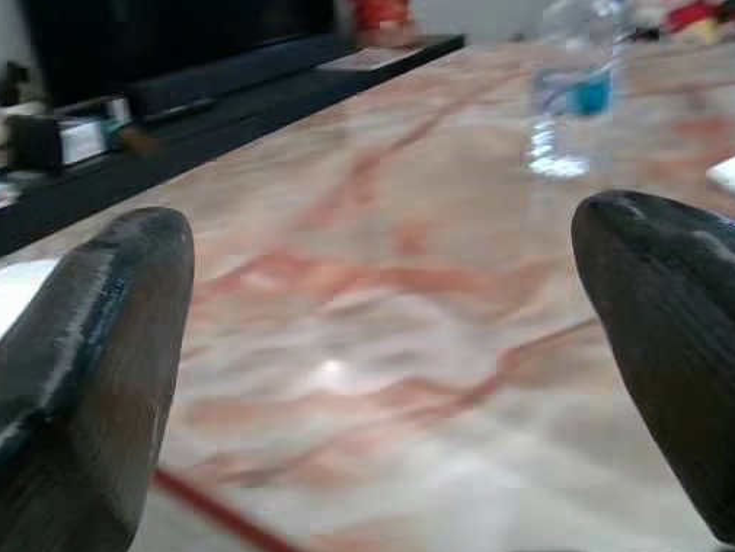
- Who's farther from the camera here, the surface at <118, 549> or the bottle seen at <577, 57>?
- the bottle seen at <577, 57>
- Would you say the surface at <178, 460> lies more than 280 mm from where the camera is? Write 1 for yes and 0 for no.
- 0
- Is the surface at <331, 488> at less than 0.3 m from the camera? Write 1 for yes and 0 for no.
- 1
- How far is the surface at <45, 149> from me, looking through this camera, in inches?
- 38.5 in
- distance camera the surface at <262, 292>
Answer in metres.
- 0.308 m
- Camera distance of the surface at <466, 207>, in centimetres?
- 38.0 cm
